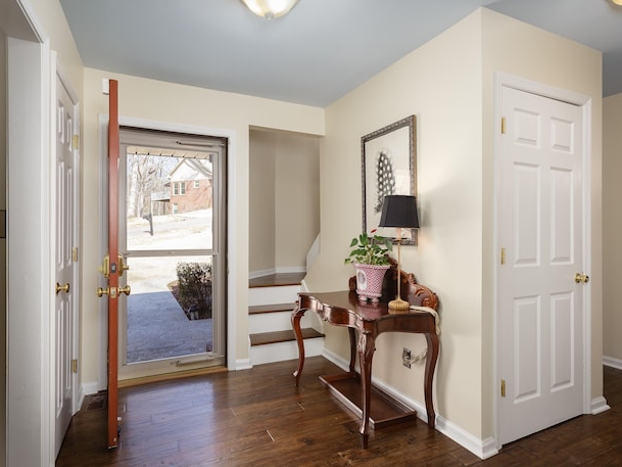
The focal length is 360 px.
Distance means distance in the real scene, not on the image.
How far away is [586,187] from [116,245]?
3.03 m

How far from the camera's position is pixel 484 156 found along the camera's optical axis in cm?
204

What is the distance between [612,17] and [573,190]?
1020mm

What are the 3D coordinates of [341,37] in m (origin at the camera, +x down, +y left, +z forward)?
(-1.27, -0.20, 2.33)

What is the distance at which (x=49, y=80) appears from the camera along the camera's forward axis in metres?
1.68

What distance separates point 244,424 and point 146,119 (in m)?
2.46

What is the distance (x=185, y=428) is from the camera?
224 centimetres

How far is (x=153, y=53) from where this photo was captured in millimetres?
2535

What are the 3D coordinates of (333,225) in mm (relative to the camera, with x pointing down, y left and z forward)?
(-80, -219, 3537)

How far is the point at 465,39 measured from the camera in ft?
7.00

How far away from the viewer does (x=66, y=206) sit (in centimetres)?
218

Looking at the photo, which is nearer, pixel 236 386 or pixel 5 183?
pixel 5 183

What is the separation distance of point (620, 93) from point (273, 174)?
3.78m

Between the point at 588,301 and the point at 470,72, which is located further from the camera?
the point at 588,301

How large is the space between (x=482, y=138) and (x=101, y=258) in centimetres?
281

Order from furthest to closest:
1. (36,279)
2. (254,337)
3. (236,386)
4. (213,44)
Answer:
1. (254,337)
2. (236,386)
3. (213,44)
4. (36,279)

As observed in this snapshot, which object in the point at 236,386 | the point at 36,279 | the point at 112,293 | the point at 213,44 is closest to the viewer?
the point at 36,279

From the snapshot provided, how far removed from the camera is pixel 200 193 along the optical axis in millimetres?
3308

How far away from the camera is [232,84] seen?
307cm

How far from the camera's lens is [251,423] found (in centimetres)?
232

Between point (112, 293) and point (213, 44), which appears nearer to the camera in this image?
point (112, 293)

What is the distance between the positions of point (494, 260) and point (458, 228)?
10.6 inches

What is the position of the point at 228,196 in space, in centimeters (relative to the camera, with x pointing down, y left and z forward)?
(-34, 76, 329)
